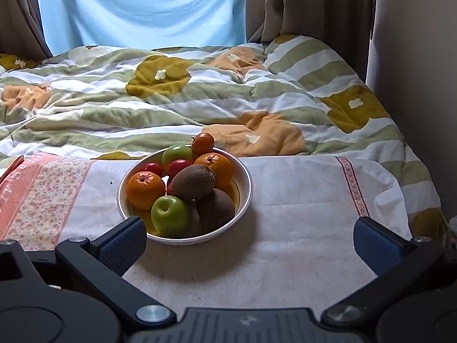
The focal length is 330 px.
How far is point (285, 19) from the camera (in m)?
1.308
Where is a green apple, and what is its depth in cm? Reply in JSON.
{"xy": [170, 215], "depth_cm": 39.4}
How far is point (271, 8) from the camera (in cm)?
128.3
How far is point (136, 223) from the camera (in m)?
0.120
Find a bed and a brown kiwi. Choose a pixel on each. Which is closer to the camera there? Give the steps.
Bed: pixel (156, 93), depth ≈ 107.1 cm
Brown kiwi: pixel (193, 181), depth ≈ 41.5 cm
Comparison: 41.5 < 107.1
Closer: brown kiwi
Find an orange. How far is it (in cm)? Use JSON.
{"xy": [145, 189], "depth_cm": 43.7}
